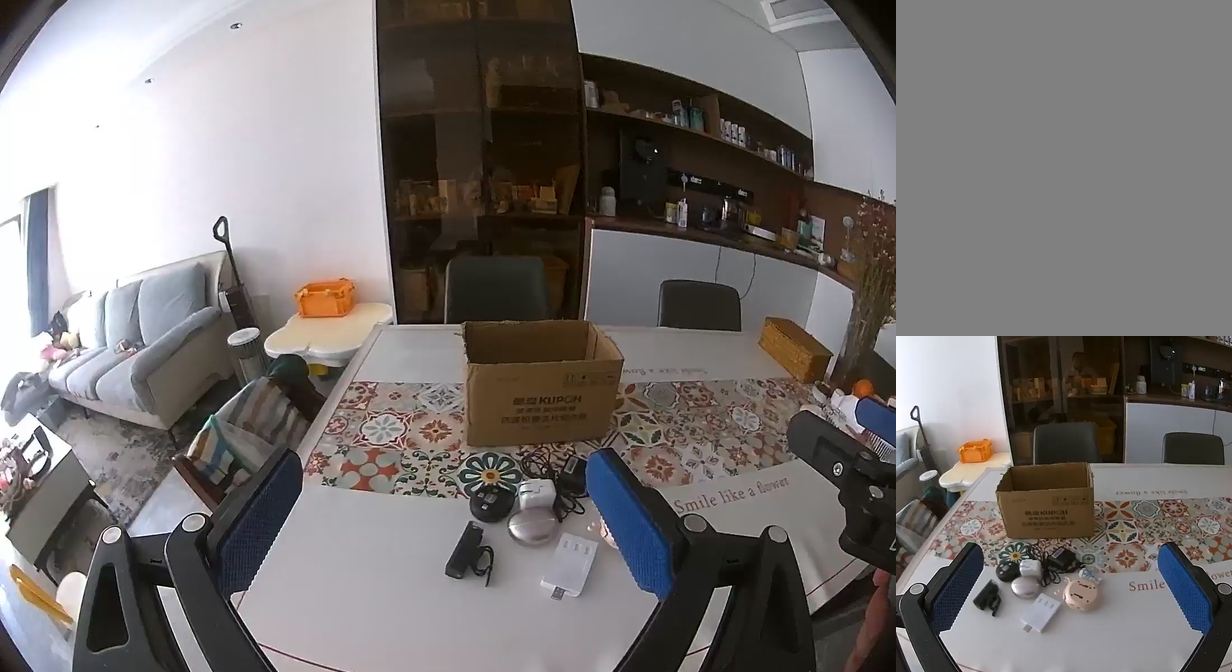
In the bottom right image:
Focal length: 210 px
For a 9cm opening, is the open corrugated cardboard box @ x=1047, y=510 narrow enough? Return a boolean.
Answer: false
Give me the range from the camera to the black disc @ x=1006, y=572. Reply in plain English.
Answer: Roughly 42.2cm.
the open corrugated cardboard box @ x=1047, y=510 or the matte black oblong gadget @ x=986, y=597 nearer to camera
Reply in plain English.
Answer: The nearer one is the matte black oblong gadget.
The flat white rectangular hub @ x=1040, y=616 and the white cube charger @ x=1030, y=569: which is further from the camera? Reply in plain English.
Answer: It would be the white cube charger.
